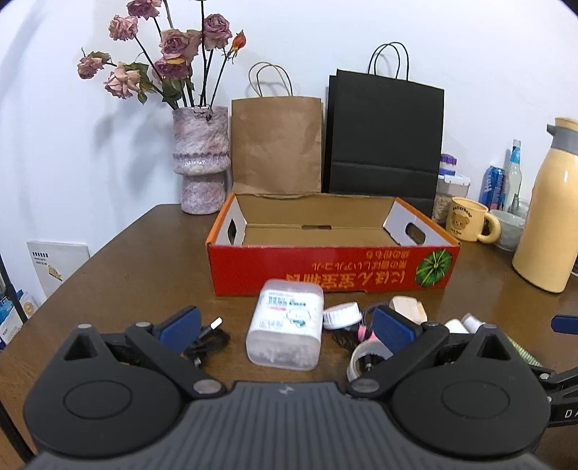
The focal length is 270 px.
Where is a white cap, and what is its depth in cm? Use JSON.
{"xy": [342, 315], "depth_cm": 26.1}
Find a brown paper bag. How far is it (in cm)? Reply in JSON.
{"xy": [275, 132], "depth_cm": 57.6}
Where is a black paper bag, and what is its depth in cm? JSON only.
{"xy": [384, 129], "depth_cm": 51.9}
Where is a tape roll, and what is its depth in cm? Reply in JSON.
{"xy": [372, 346], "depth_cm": 21.1}
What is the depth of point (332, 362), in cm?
23.8
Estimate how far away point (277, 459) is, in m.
0.037
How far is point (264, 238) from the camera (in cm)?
49.2
